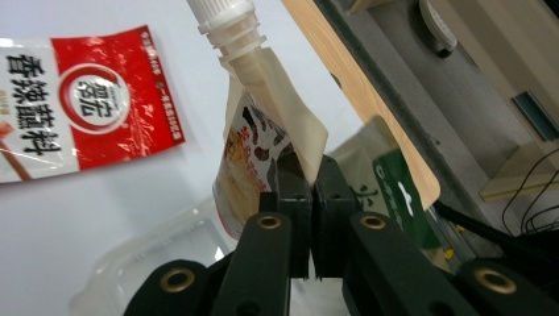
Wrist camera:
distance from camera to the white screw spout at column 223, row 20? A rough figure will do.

Around 9 centimetres.

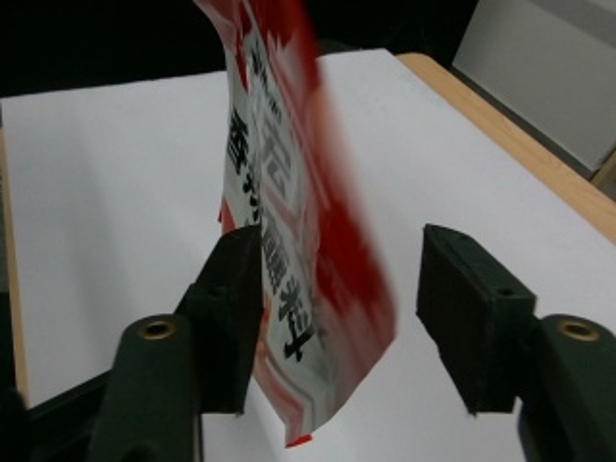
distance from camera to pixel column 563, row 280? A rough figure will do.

Around 36 centimetres.

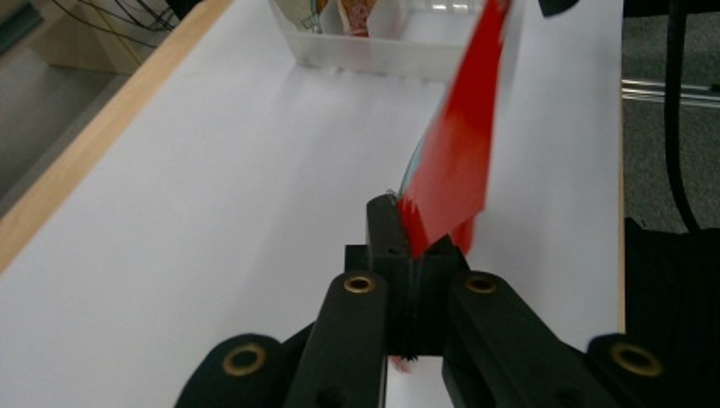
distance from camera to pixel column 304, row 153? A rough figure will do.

Around 35 centimetres.

